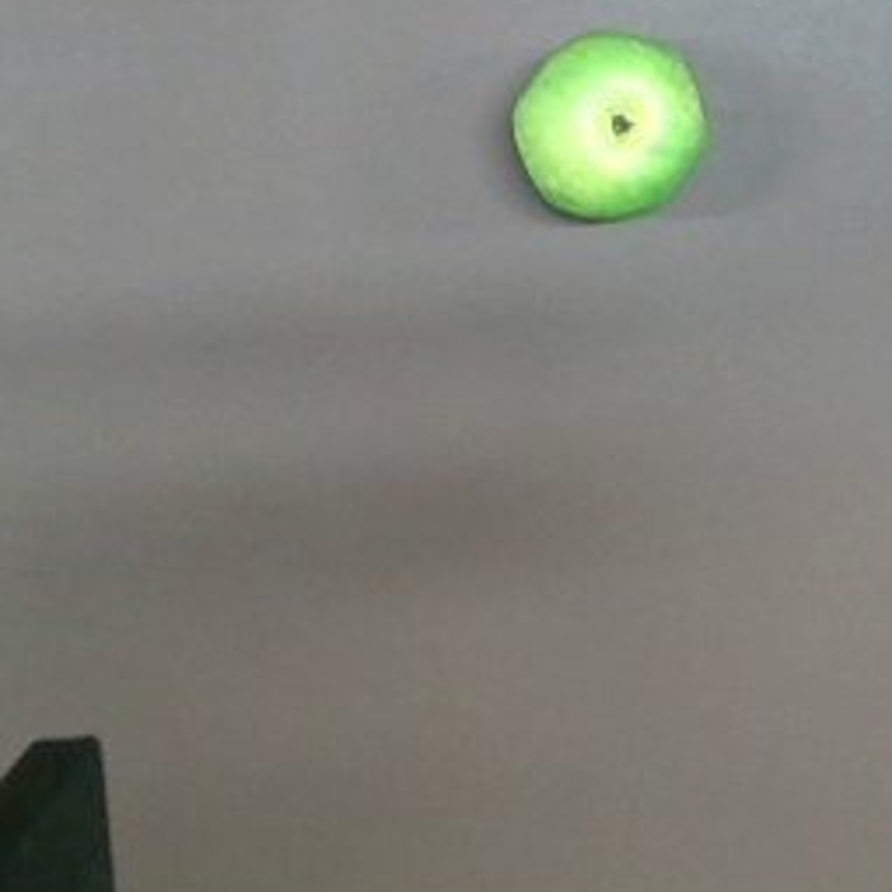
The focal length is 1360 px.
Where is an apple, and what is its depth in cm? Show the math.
Position in the image: (606, 120)
Endpoints: (519, 156), (698, 96)
Size in pixels = √((698 - 519)² + (156 - 96)²) = 189 px
Real size ≈ 7.5 cm
Depth = focal length · real size / size in pixels = 1360 · 7.5 / 189 = 54.0 cm
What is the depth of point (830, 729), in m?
0.625
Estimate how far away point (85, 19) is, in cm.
59.8
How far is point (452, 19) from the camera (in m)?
0.593
